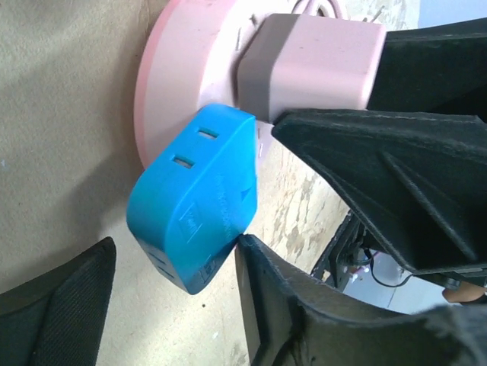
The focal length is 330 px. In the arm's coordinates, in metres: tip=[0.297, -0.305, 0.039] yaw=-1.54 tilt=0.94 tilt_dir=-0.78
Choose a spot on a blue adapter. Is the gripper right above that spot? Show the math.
Blue adapter: at (194, 202)
Where the gripper would land: (180, 239)
Error right in the picture ≈ -0.029 m (as if seen from straight overhead; perspective puts the point's pixel right of the landing spot)
Error up in the picture ≈ 0.032 m
Picture right, in the arm's axes = (cos(yaw), sin(yaw)) = (cos(-1.54), sin(-1.54)) = (0.031, -1.000)
Picture up, in the arm's axes = (-sin(yaw), cos(yaw)) = (1.000, 0.031)
Move = error right × picture right + error up × picture up = -0.029 × (0.031, -1.000) + 0.032 × (1.000, 0.031) = (0.031, 0.030) m
New position = tip + move = (0.297, -0.305) + (0.031, 0.030) = (0.328, -0.275) m
Distance to move = √(0.031² + 0.030²) = 0.043 m
Lined up (within 0.02 m)? 0.043 ≥ 0.02, so no
